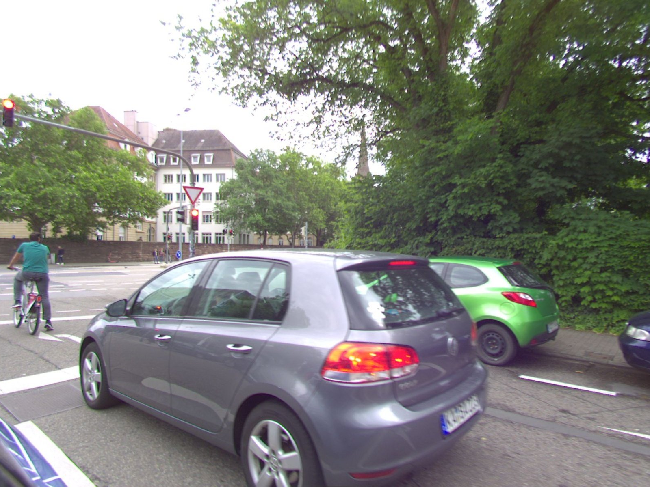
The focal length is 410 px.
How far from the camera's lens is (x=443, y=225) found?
10029mm

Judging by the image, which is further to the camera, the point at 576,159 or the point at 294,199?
the point at 294,199

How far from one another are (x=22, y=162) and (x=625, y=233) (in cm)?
4712

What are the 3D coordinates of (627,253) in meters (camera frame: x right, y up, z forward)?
(5.52, -0.17, 7.20)

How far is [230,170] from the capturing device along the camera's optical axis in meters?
68.1

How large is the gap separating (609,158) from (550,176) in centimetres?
222

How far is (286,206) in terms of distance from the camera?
194 feet

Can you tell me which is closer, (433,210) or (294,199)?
(433,210)

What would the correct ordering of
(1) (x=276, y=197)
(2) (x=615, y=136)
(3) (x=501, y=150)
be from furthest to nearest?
(1) (x=276, y=197), (2) (x=615, y=136), (3) (x=501, y=150)

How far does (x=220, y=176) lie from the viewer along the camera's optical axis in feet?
225

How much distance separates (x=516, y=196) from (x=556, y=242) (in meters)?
1.66

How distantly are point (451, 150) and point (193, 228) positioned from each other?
6454cm

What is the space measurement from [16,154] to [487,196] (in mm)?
44934

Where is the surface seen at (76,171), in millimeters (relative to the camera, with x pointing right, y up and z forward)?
(-23912, 6759, 40035)

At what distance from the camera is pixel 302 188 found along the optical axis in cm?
7481

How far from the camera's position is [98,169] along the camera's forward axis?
133 ft

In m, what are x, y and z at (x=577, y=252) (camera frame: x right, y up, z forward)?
(4.93, -0.17, 7.75)

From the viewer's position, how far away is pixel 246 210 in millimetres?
63595

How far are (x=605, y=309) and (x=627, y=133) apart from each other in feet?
18.9

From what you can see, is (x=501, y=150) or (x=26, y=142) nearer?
(x=501, y=150)

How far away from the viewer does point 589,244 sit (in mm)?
7517

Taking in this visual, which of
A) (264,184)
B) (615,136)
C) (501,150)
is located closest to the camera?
(501,150)

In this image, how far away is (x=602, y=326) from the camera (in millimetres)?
7563
